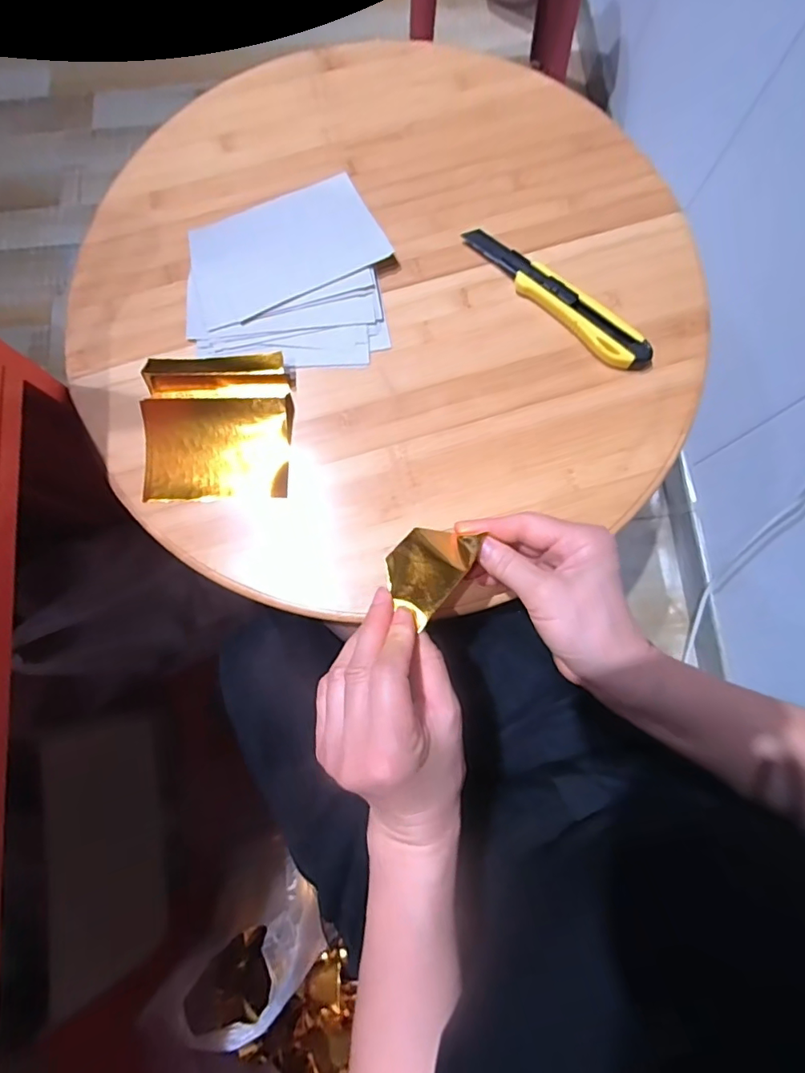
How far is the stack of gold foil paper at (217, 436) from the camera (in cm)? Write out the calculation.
Edge pixels: (141, 416), (294, 416)
True span across the view: about 13.1 cm
Apparent span = 294 - 141 = 153 px
Focal length: about 510 px
Distance = focal length * true span / apparent span = 510 * 13.1 / 153 = 43.7 cm
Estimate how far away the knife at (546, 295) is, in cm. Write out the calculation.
Edge pixels: (470, 230), (647, 367)
True span across the view: about 19.8 cm
Apparent span = sqrt((647 - 470)^2 + (367 - 230)^2) = 224 px
Distance = focal length * true span / apparent span = 510 * 19.8 / 224 = 45.1 cm
